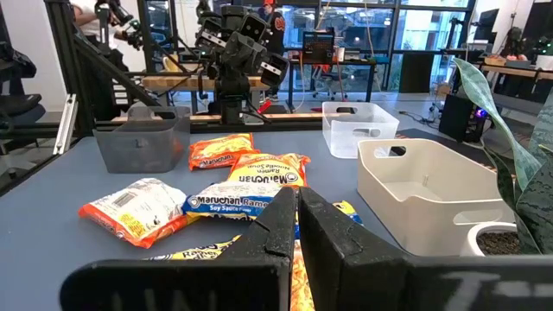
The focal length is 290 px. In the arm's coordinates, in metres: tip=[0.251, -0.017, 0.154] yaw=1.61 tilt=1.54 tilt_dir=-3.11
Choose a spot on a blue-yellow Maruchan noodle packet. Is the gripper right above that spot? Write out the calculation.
Blue-yellow Maruchan noodle packet: at (237, 199)
Spot straight below the gripper: below the picture
Error right in the picture: about -0.052 m
Error up in the picture: about 0.202 m
Picture right, in the arm's axes = (cos(yaw), sin(yaw)) = (cos(1.61), sin(1.61)) = (-0.039, 0.999)
Picture up, in the arm's axes = (-sin(yaw), cos(yaw)) = (-0.999, -0.039)
Move = error right * picture right + error up * picture up = -0.052 * (-0.039, 0.999) + 0.202 * (-0.999, -0.039) = (-0.200, -0.060) m
Goal = tip + move = (0.251, -0.017) + (-0.200, -0.060) = (0.051, -0.077) m
Length of the move = sqrt((-0.200)^2 + (-0.060)^2) = 0.209 m
Lined up (within 0.02 m)? 0.209 >= 0.02, so no
